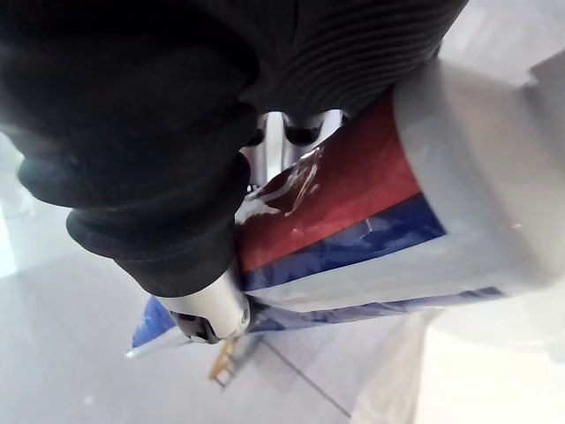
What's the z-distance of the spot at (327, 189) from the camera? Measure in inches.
2.8

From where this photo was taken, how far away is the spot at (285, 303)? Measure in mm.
96

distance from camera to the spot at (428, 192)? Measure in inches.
2.2

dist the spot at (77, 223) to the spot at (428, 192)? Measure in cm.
8.5

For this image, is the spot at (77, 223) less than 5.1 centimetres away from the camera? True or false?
false

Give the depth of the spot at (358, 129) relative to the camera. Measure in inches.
2.6

